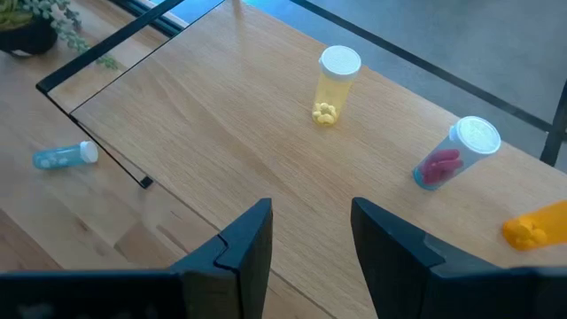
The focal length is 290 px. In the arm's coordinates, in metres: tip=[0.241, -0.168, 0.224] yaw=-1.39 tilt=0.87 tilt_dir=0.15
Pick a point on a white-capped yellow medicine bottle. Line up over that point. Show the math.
White-capped yellow medicine bottle: at (339, 60)
Going straight down, the gripper lands at: (299, 255)
Error right in the image ≈ 0.023 m
Error up in the image ≈ 0.111 m
Image right, in the arm's axes = (cos(yaw), sin(yaw)) = (cos(-1.39), sin(-1.39)) = (0.180, -0.984)
Image up, in the arm's axes = (-sin(yaw), cos(yaw)) = (0.984, 0.180)
Move = error right * image right + error up * image up = 0.023 * (0.180, -0.984) + 0.111 * (0.984, 0.180) = (0.113, -0.003) m
Goal = tip + move = (0.241, -0.168) + (0.113, -0.003) = (0.354, -0.171) m
Distance to move = sqrt(0.113^2 + (-0.003)^2) = 0.113 m
Lined up before moving (within 0.02 m)? 0.113 >= 0.02, so no
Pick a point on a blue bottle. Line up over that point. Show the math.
Blue bottle: at (80, 154)
Going straight down, the gripper lands at: (299, 255)
Error right in the image ≈ -0.259 m
Error up in the image ≈ 0.136 m
Image right, in the arm's axes = (cos(yaw), sin(yaw)) = (cos(-1.39), sin(-1.39)) = (0.180, -0.984)
Image up, in the arm's axes = (-sin(yaw), cos(yaw)) = (0.984, 0.180)
Move = error right * image right + error up * image up = -0.259 * (0.180, -0.984) + 0.136 * (0.984, 0.180) = (0.087, 0.279) m
Goal = tip + move = (0.241, -0.168) + (0.087, 0.279) = (0.328, 0.111) m
Distance to move = sqrt(0.087^2 + 0.279^2) = 0.292 m
Lined up before moving (within 0.02 m)? 0.292 >= 0.02, so no
